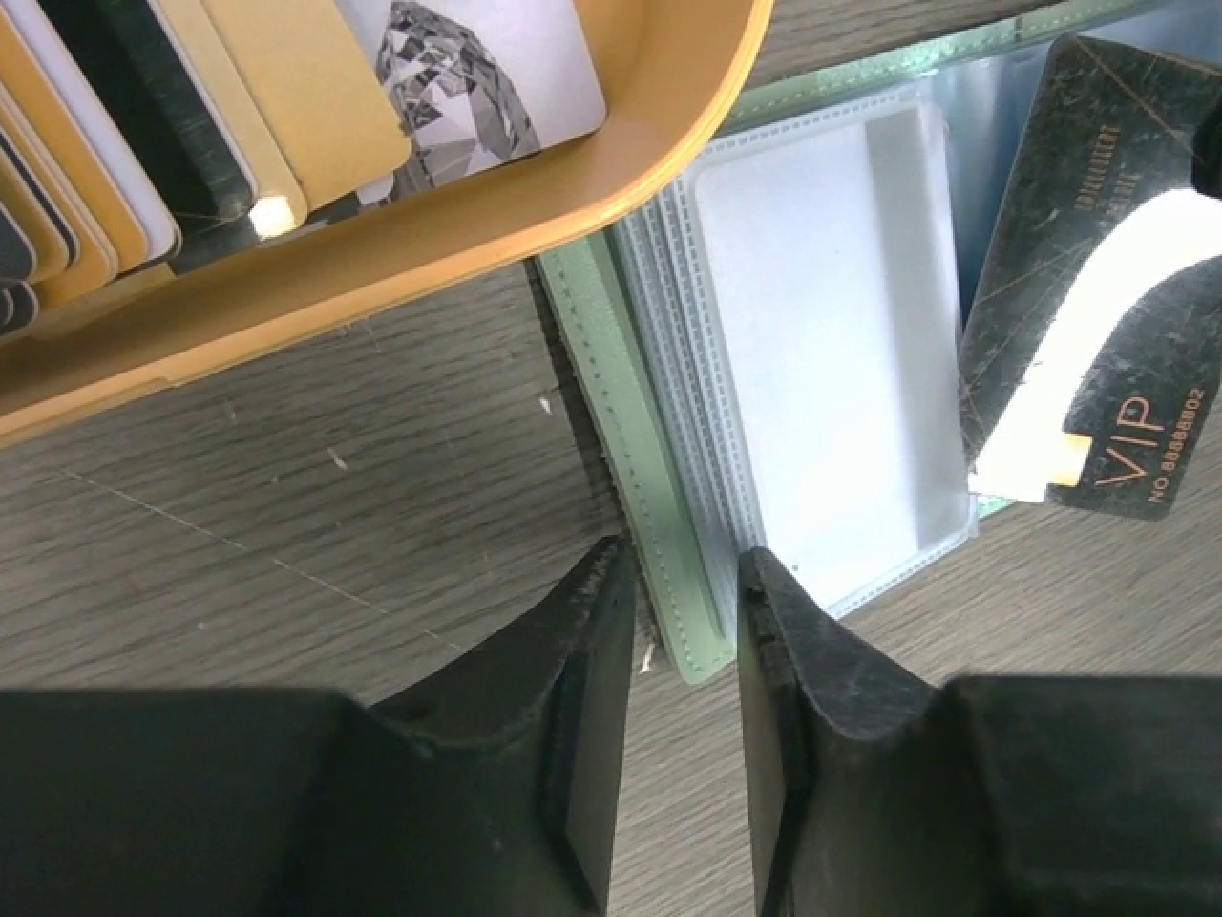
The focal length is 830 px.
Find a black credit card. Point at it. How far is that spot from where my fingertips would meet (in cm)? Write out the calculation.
Where the fingertips would meet: pixel (681, 563), depth ≈ 14.9 cm
Black credit card: pixel (1131, 262), depth ≈ 15.3 cm
Forward = object depth − fingertip depth = 15.3 − 14.9 = 0.4 cm
Right of the fingertips ≈ 8.4 cm
Down from the fingertips ≈ -5.5 cm
Distance = √(forward² + right² + down²) = √(0.4² + 8.4² + (-5.5)²) = 10.0 cm
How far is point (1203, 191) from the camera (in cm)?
14.7
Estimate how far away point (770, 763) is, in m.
0.077
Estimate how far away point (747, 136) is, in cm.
12.9
